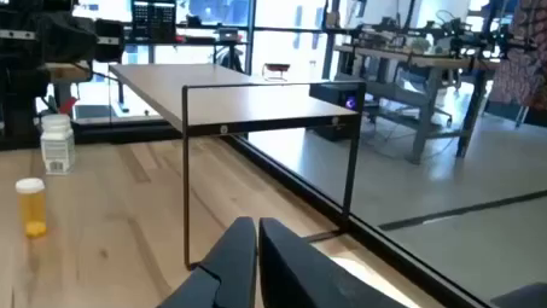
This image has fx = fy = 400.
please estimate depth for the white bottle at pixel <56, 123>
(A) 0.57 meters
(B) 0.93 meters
(A)
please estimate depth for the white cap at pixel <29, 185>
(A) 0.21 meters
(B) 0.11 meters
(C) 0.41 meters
(C)
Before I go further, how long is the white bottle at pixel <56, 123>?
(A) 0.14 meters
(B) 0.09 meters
(B)
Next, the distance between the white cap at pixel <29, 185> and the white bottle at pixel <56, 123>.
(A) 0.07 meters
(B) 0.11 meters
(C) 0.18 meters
(C)
